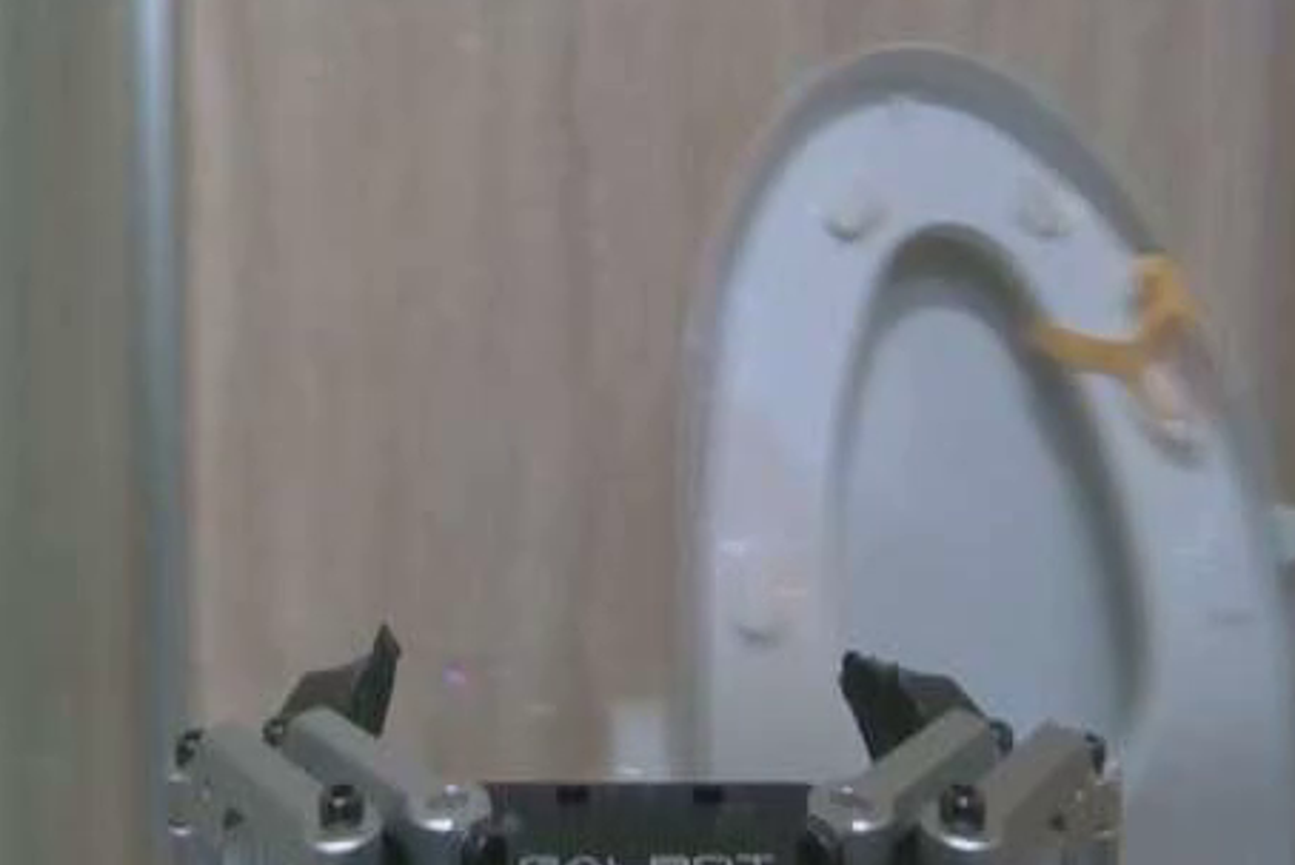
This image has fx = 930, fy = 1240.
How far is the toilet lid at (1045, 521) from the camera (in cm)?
57.6
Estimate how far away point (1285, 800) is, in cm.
54.5
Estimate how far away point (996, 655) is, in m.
0.608
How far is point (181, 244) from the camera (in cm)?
81.7
